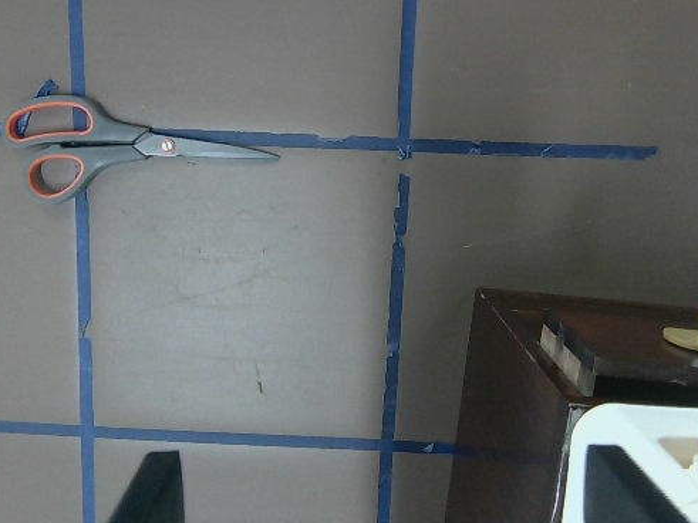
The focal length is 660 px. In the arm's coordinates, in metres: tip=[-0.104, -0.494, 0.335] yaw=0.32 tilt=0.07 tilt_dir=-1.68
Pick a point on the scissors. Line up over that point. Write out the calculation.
Scissors: pixel (132, 145)
Where the gripper would land: (357, 231)
Offset right in the image ≈ -0.166 m
Offset up in the image ≈ 0.065 m
Image right, in the arm's axes = (cos(yaw), sin(yaw)) = (cos(0.32), sin(0.32)) = (0.949, 0.315)
Image up, in the arm's axes = (-sin(yaw), cos(yaw)) = (-0.315, 0.949)
Move = offset right × image right + offset up × image up = -0.166 × (0.949, 0.315) + 0.065 × (-0.315, 0.949) = (-0.178, 0.009) m
Target = tip + move = (-0.104, -0.494) + (-0.178, 0.009) = (-0.282, -0.485) m
Distance to move = √((-0.178)² + 0.009²) = 0.178 m
Lined up to begin with (within 0.02 m)? 0.178 ≥ 0.02, so no
